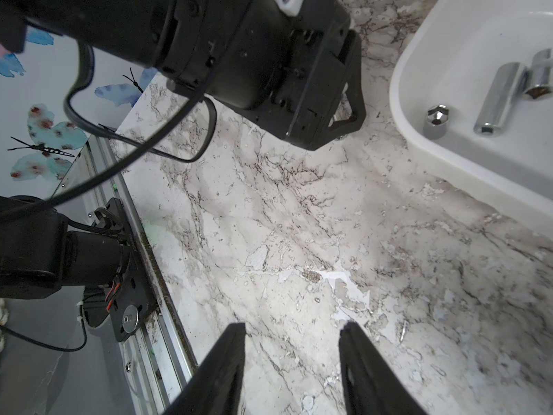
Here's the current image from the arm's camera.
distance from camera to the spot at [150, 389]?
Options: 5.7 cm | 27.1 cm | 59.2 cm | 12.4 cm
27.1 cm
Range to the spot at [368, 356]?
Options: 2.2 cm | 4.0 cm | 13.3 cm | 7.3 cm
7.3 cm
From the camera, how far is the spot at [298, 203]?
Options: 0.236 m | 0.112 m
0.236 m
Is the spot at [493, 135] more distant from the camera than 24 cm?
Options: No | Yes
No
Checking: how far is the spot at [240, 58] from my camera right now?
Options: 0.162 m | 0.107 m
0.107 m
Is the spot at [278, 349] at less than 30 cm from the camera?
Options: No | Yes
Yes
